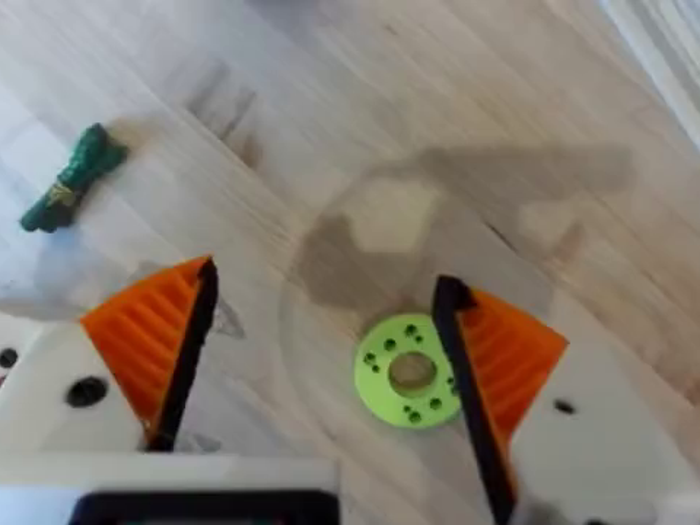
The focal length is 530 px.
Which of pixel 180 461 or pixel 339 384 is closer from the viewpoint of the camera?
pixel 180 461

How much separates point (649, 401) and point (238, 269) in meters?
0.328

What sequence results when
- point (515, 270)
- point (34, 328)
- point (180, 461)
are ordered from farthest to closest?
point (515, 270) → point (34, 328) → point (180, 461)

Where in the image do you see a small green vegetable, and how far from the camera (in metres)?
(73,178), 0.409 metres

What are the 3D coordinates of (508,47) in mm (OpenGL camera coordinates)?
(113, 155, -388)

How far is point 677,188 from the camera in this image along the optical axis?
39.0 centimetres

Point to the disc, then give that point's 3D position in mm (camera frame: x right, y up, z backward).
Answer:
(409, 371), at (46, -85, -422)

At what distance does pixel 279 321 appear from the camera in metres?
0.431

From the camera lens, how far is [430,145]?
1.317 ft

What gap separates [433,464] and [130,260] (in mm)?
299

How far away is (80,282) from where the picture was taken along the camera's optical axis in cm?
44.4

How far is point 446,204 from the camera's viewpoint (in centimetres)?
40.6

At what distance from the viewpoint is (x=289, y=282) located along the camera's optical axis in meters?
0.426

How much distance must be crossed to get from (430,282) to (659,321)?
16.6cm

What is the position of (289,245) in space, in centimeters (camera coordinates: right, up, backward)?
(-4.8, 1.3, -42.1)

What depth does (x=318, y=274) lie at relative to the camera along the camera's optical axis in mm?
422

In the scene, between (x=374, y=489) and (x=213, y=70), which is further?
(x=374, y=489)

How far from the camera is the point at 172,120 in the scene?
417mm

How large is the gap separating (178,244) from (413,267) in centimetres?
19.1
